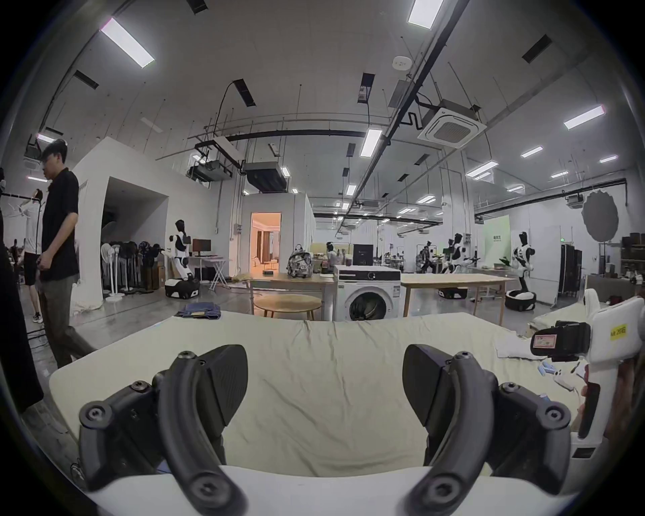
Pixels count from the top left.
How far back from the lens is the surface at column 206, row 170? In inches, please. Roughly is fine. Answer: Approximately 188 in.
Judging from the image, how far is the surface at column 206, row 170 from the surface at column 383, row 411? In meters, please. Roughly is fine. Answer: Around 6.52 m, point to point.
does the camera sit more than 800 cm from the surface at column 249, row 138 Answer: no
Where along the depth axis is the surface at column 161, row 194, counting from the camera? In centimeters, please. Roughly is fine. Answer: Depth: 352 cm.
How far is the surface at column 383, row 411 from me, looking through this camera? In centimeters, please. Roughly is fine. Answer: About 40 cm from the camera.
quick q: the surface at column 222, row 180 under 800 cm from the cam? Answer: yes
